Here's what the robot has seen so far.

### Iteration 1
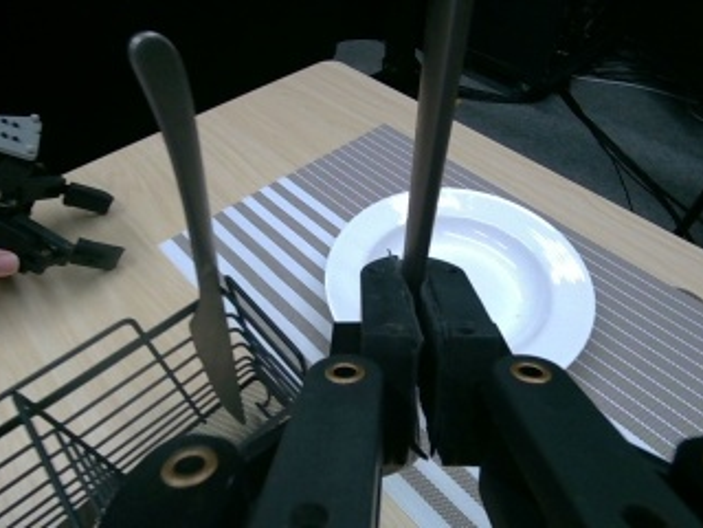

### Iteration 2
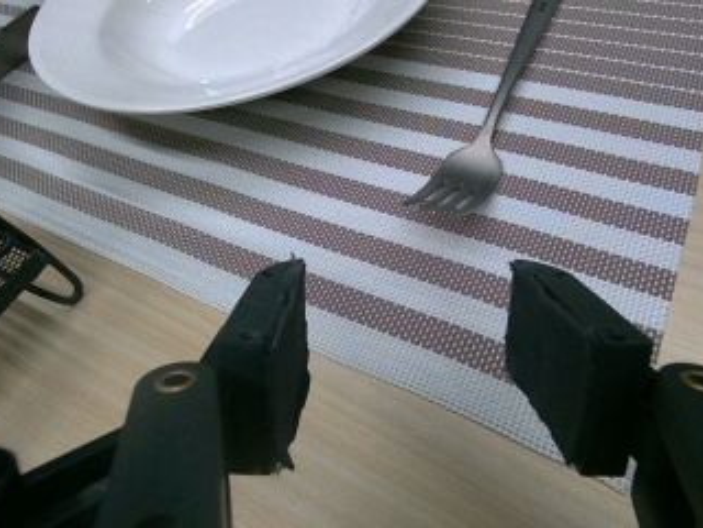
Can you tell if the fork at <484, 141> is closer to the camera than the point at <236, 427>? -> No.
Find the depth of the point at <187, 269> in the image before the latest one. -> 0.436 metres.
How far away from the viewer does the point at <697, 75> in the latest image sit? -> 0.194 metres.
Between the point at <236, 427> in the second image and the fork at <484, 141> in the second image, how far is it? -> 0.154 metres.
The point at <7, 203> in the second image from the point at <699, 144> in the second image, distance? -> 0.295 metres.
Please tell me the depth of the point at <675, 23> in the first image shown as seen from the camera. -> 1.747 metres.
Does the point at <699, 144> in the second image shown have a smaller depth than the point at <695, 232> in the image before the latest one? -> Yes.
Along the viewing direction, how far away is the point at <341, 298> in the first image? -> 0.369 metres.
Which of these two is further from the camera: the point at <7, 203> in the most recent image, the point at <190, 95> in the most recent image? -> The point at <7, 203> in the most recent image.
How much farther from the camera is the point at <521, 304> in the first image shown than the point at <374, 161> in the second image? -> 0.190 metres.
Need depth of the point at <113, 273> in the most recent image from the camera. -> 0.189 metres.
